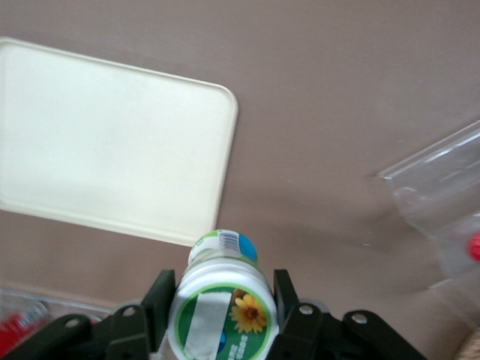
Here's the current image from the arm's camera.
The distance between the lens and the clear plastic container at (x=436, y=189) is 481 mm.
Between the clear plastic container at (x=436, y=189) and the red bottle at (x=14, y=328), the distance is 726 mm.
